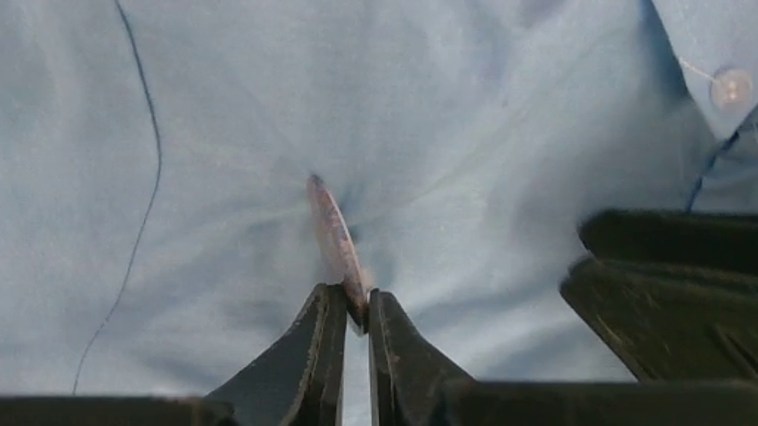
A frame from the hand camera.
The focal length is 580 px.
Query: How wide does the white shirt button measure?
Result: 1.0 centimeters
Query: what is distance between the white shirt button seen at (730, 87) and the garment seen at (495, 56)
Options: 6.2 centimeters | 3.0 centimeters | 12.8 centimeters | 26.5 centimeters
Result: 6.2 centimeters
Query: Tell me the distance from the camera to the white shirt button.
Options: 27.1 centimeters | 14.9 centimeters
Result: 14.9 centimeters
